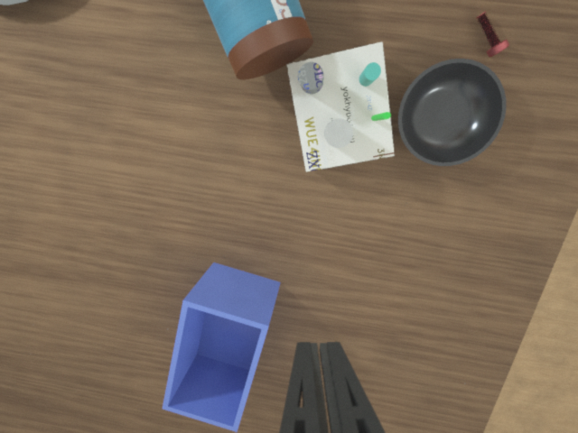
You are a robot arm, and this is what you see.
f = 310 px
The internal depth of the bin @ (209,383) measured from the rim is 7.3 centimeters.
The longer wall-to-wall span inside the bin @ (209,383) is 11.9 centimeters.
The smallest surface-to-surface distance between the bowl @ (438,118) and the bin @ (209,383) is 18.6 centimeters.
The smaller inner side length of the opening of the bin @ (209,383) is 6.7 centimeters.
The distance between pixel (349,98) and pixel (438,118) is 8.9 centimeters.
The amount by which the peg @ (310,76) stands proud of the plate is 2.9 centimeters.
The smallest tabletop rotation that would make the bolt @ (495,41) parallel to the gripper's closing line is 56 deg.
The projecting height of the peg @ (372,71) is 3.3 centimeters.
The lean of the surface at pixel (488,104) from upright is 35 deg.
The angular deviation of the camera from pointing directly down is 17 deg.
